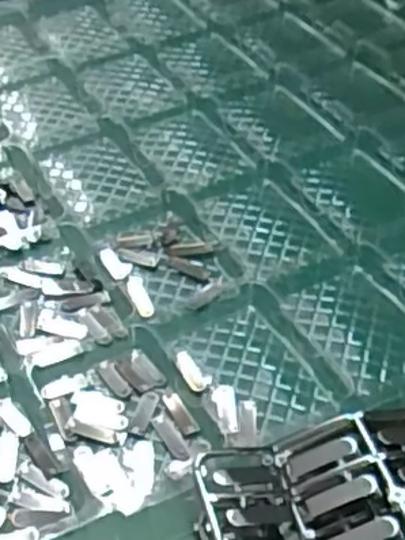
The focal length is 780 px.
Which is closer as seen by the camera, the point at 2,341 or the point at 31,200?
the point at 2,341

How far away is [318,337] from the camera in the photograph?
16.91 inches

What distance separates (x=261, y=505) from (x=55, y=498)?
9.7 cm

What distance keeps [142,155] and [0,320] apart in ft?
0.572

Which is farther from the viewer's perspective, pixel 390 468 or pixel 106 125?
pixel 106 125

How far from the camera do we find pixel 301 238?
0.487 meters

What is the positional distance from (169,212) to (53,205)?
7.4cm

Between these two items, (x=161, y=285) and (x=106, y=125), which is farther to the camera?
(x=106, y=125)

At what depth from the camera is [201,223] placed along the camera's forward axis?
1.625ft

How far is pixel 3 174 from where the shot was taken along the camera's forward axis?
524 mm

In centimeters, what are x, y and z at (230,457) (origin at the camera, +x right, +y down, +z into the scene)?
(1.2, 8.2, 33.4)

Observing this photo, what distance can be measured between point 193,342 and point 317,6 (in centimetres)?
41.1

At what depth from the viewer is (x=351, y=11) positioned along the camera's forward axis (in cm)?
73.4

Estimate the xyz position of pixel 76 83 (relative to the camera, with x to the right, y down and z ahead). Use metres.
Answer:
(-0.098, -0.144, 0.615)

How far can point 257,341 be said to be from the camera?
424 millimetres

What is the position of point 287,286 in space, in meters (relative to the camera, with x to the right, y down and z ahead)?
(0.048, 0.011, 0.455)

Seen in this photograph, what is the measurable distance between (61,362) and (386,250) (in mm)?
203

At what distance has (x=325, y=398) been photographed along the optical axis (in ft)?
1.310

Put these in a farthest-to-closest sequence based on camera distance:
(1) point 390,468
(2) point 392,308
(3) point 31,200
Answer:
(3) point 31,200
(2) point 392,308
(1) point 390,468

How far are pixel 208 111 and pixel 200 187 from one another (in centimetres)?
8.6

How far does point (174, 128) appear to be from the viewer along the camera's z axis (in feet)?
1.865

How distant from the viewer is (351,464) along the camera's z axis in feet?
1.062

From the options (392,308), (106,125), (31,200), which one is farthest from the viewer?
(106,125)
